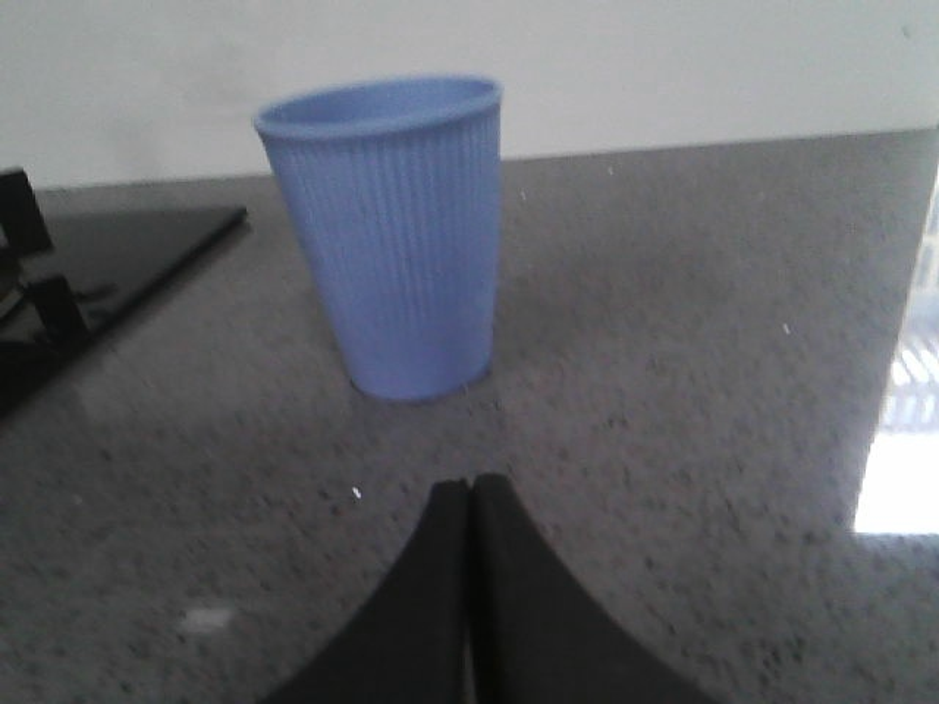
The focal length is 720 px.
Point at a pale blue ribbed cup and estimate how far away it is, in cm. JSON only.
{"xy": [386, 165], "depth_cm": 21.0}
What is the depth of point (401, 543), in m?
0.206
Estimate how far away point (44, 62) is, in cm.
55.4
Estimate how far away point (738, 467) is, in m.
0.221
